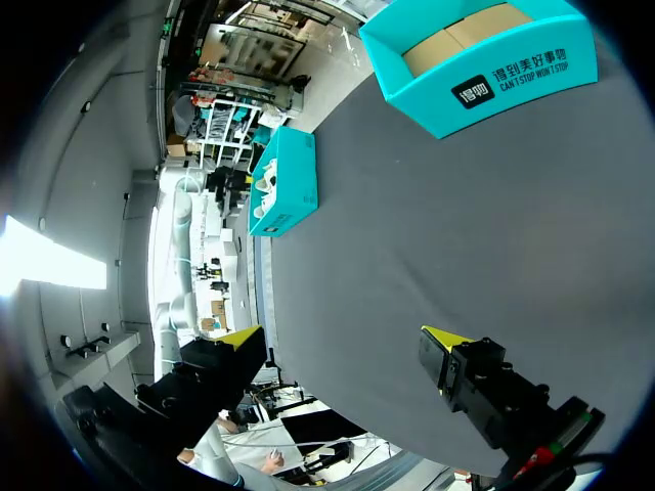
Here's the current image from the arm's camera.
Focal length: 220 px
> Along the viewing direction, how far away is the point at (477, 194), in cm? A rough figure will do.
27 centimetres.
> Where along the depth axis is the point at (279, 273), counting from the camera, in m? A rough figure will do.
0.92 metres.
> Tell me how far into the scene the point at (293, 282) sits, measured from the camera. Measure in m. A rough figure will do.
0.79 metres.
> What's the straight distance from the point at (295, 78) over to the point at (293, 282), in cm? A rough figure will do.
368 centimetres.
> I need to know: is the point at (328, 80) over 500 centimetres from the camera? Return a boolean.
False
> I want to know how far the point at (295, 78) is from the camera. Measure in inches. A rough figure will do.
107 inches.
